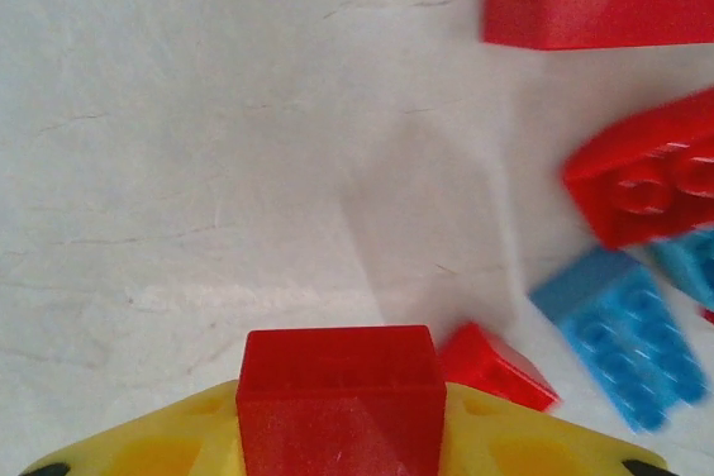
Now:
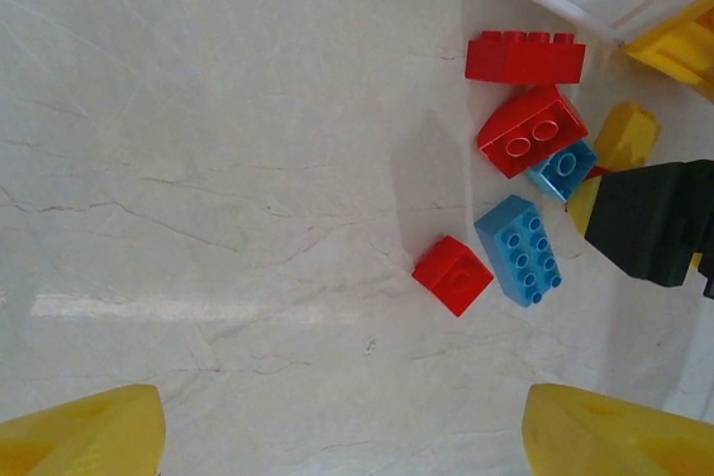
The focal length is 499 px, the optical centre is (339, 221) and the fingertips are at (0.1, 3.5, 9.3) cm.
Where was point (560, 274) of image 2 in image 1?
[707, 381]
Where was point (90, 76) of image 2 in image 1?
out of view
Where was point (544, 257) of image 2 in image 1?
[669, 359]
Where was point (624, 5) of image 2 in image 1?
out of view
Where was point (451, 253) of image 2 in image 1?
[472, 360]
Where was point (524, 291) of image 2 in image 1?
[629, 414]
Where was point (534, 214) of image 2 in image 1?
[647, 287]
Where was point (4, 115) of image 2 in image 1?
out of view
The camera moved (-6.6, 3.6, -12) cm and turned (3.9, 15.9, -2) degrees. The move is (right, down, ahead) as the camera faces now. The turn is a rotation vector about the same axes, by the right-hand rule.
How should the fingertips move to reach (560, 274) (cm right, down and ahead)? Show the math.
Same point in image 1: (707, 381)
Lens distortion: small
Without the rotation = (707, 381) rotated by (-3.9, -15.9, 2) degrees = (526, 403)
Parallax in y = 403 - 274 = 129 px
Pixels from centre = 403 - 221 = 182 px
Depth = (focal length * move down - pixels from centre * move ahead) / parallax = (499 * 3.6 - 182 * (-12)) / 129 = (1796.4 - (-2184)) / 129 = 3980.4 / 129 = 30.9 cm
Right of the camera = (x - centre x) * depth / focal length = (560 - 339) * 30.9 / 499 = 13.7 cm
Down from the camera = (y - centre y) * depth / focal length = (274 - 221) * 30.9 / 499 = 3.3 cm
From the fingertips = (right, down, depth) - fingertips = (13.7, 3.3, 30.9) - (0.1, 3.5, 9.3) = (13.6, -0.2, 21.6) cm
Between the fingers? no
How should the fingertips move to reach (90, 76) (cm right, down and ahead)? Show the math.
Same point in image 1: out of view, so can't triangulate
Depth ~ 19.3 cm
Right of the camera = (x - centre x) * depth / focal length = (90 - 339) * 19.3 / 499 = -9.6 cm
Down from the camera = (y - centre y) * depth / focal length = (76 - 221) * 19.3 / 499 = -5.6 cm
From the fingertips = (right, down, depth) - fingertips = (-9.6, -5.6, 19.3) - (0.1, 3.5, 9.3) = (-9.7, -9.1, 10.0) cm
Between the fingers? no
